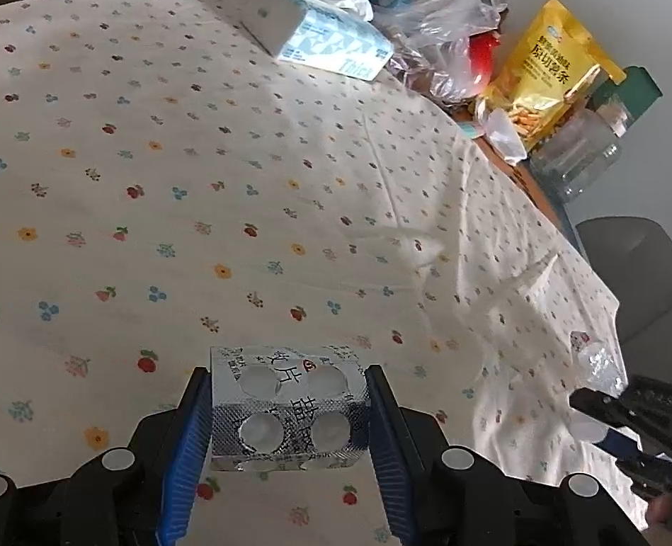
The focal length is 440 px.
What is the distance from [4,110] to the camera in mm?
150

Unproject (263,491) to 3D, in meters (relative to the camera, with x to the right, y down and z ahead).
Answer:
(-0.023, 0.073, 0.131)

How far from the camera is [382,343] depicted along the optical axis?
0.690ft

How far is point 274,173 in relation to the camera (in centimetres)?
24.3

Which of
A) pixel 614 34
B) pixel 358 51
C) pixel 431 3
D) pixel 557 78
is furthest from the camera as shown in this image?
pixel 614 34

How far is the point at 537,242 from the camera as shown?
19.32 inches

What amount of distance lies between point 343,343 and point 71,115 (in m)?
0.173

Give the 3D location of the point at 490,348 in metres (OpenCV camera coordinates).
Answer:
(0.099, 0.047, 0.263)

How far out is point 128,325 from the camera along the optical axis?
13.7 cm

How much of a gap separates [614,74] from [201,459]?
2.901 ft

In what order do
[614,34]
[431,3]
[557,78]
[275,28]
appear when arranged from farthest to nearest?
[614,34], [557,78], [431,3], [275,28]

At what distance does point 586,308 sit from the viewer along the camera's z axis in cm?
47.8

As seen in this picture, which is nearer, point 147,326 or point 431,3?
point 147,326

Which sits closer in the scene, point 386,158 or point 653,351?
point 386,158

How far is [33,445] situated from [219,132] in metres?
0.195

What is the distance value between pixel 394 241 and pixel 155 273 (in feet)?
0.520

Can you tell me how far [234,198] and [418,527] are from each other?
0.178 meters

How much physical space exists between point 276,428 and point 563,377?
303 mm

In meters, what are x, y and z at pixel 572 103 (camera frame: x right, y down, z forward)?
(0.467, -0.322, 0.709)

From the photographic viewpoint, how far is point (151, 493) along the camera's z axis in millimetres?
65

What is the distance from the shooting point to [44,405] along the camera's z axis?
103 mm

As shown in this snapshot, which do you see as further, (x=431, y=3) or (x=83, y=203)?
(x=431, y=3)

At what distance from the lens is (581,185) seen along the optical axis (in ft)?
2.509
